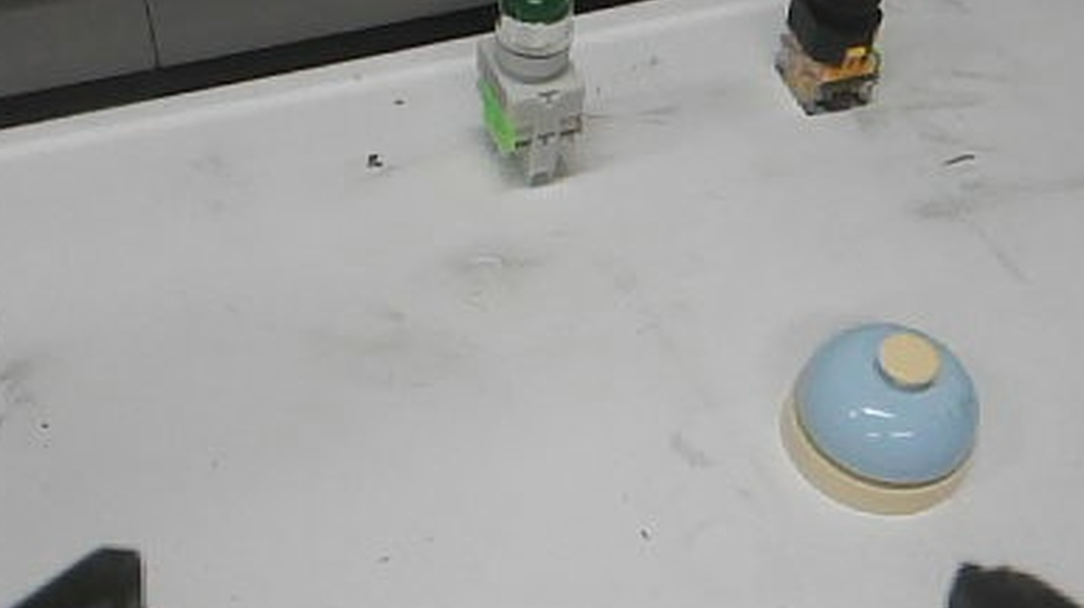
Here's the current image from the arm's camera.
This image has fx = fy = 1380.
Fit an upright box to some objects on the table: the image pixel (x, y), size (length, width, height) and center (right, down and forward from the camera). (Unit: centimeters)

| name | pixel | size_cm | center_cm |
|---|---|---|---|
| blue round button | [882, 403] | [5.6, 4.0, 4.2] | [10.9, 3.8, 44.2] |

